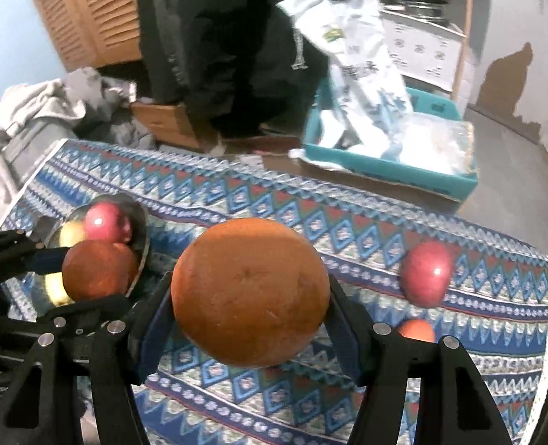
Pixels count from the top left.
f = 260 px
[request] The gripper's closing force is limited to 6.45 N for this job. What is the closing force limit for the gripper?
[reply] The closing force limit is 6.45 N.
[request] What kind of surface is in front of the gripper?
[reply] A patterned cloth
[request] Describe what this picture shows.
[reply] A black gripper is in front of a large round orange-brown object, with several fruit-like items, a bowl and a teal bin of plastic bags around it.
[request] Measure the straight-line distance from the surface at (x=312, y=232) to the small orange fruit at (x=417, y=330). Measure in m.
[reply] 0.173 m
